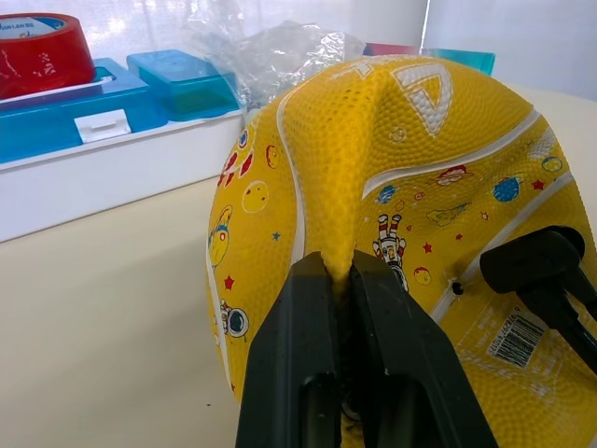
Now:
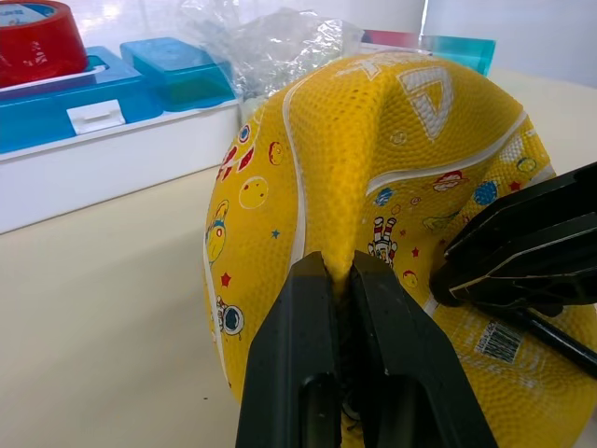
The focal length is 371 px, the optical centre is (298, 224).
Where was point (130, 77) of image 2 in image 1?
[136, 87]
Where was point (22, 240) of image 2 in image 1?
[27, 247]
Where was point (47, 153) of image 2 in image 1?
[53, 161]
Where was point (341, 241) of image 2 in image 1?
moved
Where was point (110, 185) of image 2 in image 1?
[115, 193]
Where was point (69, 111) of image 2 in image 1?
[76, 120]
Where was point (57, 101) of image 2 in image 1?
[64, 110]
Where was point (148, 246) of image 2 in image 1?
[152, 254]
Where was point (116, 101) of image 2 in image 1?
[122, 110]
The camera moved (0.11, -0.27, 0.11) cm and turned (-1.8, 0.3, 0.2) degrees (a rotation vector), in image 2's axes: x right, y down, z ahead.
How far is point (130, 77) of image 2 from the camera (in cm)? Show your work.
In image 1: (136, 87)
Lens distortion: small
Corrected for the turn = (136, 87) rotated by (1.8, -0.3, -0.2) degrees = (131, 74)
Disparity in y = 74 - 77 = -3 px, too small to triangulate
Depth ≈ 30.6 cm
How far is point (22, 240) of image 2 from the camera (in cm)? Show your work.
In image 1: (27, 247)
Lens distortion: small
Corrected for the turn = (27, 247) rotated by (1.8, -0.3, -0.2) degrees = (24, 236)
Disparity in y = 236 - 240 = -4 px, too small to triangulate
Depth ≈ 29.0 cm
